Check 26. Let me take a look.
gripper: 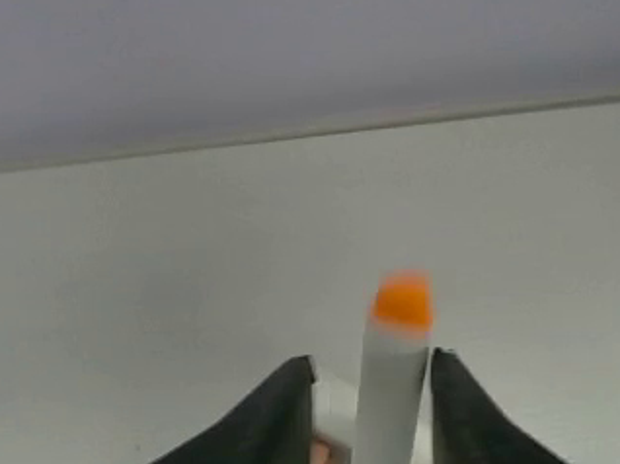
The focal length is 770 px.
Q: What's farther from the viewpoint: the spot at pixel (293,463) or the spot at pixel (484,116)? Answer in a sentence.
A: Measured from the camera, the farther of the spot at pixel (293,463) and the spot at pixel (484,116) is the spot at pixel (484,116).
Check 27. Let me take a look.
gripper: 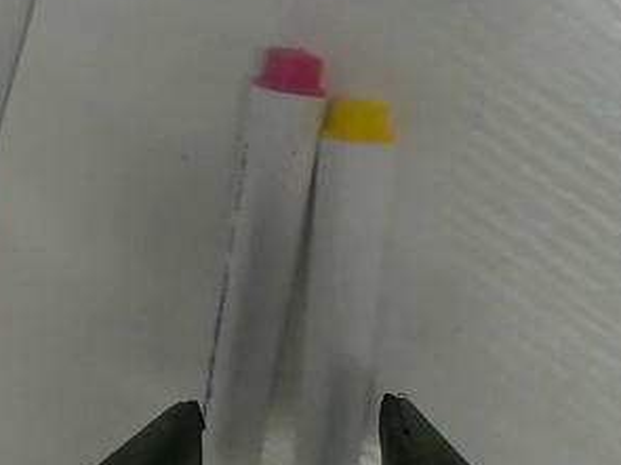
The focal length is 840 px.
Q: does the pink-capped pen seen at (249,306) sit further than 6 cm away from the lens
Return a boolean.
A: True
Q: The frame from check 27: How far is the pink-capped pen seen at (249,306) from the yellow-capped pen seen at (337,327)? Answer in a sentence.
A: The distance separating the pink-capped pen seen at (249,306) and the yellow-capped pen seen at (337,327) is roughly 1.7 cm.
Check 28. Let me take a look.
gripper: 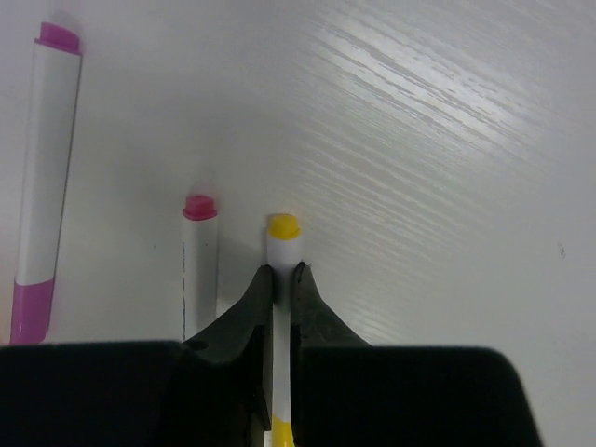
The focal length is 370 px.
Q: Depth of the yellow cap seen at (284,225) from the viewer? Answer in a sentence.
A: The z-distance from the camera to the yellow cap seen at (284,225) is 14.2 cm.
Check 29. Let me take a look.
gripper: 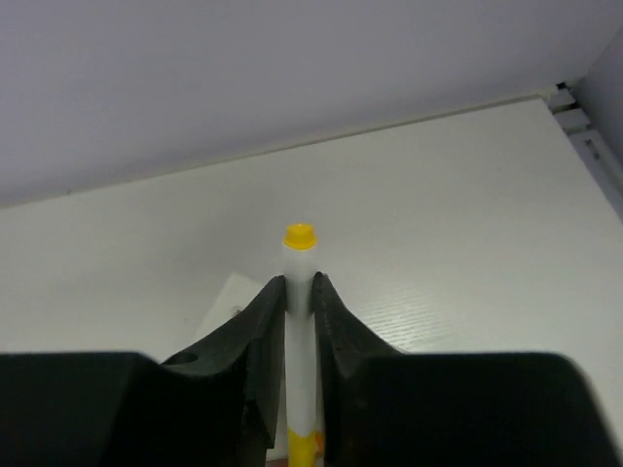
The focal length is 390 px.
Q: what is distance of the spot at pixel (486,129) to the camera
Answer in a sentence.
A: The camera sees the spot at pixel (486,129) at a depth of 38.2 cm.
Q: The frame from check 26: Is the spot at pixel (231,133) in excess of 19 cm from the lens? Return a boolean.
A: True
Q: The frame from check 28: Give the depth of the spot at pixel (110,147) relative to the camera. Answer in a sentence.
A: From where the picture was taken, the spot at pixel (110,147) is about 13.2 cm away.
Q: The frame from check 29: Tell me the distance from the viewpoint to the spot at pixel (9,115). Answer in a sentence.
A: The distance between the lens and the spot at pixel (9,115) is 29.6 cm.
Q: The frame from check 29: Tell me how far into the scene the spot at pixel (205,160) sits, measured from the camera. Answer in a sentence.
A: Seen from the camera, the spot at pixel (205,160) lies at a depth of 39.2 cm.
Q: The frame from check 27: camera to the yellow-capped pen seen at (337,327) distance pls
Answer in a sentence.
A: The estimated depth of the yellow-capped pen seen at (337,327) from the camera is 15.8 cm.
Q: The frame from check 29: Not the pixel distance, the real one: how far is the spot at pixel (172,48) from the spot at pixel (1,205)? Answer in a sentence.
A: The distance of the spot at pixel (172,48) from the spot at pixel (1,205) is about 25.1 cm.
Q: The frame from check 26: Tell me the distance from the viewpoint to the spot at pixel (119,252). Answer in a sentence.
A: Relative to the camera, the spot at pixel (119,252) sits at a depth of 37.1 cm.
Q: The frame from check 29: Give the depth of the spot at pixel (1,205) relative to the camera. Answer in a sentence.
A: From where the picture was taken, the spot at pixel (1,205) is about 37.6 cm away.
